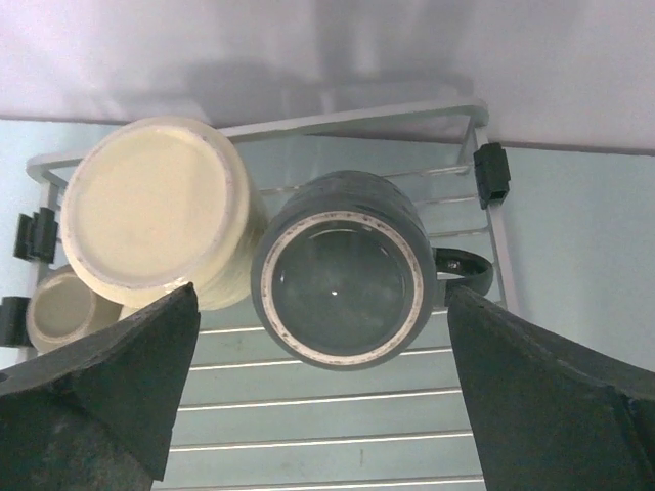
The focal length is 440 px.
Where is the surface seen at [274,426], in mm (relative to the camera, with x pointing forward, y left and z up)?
(305, 37, -125)

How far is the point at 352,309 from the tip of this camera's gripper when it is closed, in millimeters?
35

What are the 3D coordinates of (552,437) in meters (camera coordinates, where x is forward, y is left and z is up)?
(0.082, -0.042, -0.036)

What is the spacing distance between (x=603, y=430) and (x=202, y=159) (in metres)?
0.202

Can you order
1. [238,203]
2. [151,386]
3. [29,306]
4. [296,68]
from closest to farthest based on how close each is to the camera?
[151,386] → [238,203] → [29,306] → [296,68]

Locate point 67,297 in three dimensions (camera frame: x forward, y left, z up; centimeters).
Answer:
(24.7, 14.7, -2.9)

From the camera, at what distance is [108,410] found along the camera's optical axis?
8.7 cm

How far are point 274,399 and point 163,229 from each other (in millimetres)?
156

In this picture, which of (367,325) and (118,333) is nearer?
(118,333)

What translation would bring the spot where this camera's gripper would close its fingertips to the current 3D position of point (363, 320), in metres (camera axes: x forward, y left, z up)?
(0.032, -0.017, -0.014)

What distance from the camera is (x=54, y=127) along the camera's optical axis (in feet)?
1.324

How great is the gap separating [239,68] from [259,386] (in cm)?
22.4

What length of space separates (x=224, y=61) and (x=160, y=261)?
0.528 feet

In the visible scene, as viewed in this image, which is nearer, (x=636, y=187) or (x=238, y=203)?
(x=238, y=203)

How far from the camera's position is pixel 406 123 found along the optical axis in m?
0.344

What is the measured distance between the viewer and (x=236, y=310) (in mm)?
332

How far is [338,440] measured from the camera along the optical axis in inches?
11.57

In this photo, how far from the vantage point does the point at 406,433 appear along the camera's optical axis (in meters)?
0.293

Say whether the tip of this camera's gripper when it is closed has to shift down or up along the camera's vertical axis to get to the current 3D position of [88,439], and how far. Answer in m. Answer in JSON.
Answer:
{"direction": "down", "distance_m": 0.019}

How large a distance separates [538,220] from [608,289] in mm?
66

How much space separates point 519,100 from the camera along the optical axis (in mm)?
299

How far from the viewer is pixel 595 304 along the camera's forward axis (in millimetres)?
302

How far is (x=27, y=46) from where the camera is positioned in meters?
0.314

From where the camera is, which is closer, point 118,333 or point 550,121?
point 118,333

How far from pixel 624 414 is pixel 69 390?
0.087 meters

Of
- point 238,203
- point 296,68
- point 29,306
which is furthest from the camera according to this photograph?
point 296,68

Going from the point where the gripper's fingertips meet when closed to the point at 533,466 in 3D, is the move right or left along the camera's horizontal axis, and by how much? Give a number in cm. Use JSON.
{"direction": "right", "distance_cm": 4.4}
